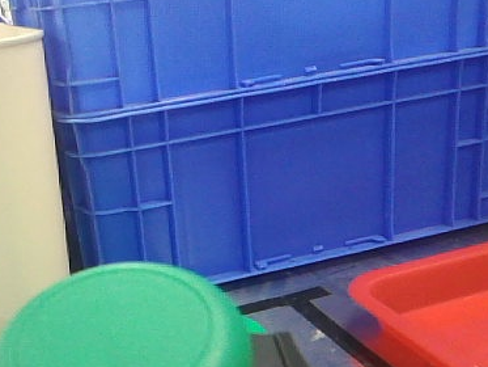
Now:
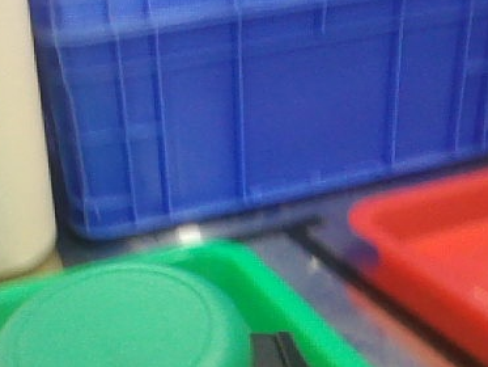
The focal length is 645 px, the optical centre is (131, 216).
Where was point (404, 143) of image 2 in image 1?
[402, 216]
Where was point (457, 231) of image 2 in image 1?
[453, 302]
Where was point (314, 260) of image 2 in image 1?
[317, 332]
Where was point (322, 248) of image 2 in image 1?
[324, 320]
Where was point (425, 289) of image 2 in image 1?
[422, 359]
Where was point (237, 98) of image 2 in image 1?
[242, 173]
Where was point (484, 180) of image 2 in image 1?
[478, 254]
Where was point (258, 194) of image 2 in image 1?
[264, 266]
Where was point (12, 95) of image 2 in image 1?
[33, 170]
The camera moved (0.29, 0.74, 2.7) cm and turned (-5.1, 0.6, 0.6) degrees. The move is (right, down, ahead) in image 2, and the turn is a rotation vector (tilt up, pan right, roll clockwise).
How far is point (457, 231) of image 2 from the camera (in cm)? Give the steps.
In image 1: (453, 302)
Lens distortion: small
With the camera's turn undone = (453, 302) rotated by (5.1, -0.6, -0.6) degrees = (443, 241)
Shift in x = 443 − 457 = -14 px
Pixels from centre = 443 − 131 = 312 px
Depth = (focal length × move right − pixels from centre × move ahead) ÷ shift = (645 × 0.29 − 312 × 2.7) ÷ (-14) = (187.05 − 842.4) ÷ (-14) = -655.35 ÷ (-14) = 46.8 cm
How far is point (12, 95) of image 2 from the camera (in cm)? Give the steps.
In image 1: (33, 170)
Lens distortion: small
With the camera's turn undone = (33, 170) rotated by (5.1, -0.6, -0.6) degrees = (24, 113)
Shift in y = 113 − 95 = 18 px
Pixels from centre = 113 − 216 = -103 px
Depth = (focal length × move down − pixels from centre × move ahead) ÷ shift = (645 × 0.74 − (-103) × 2.7) ÷ 18 = (477.3 − (-278.1)) ÷ 18 = 755.4 ÷ 18 = 42.0 cm
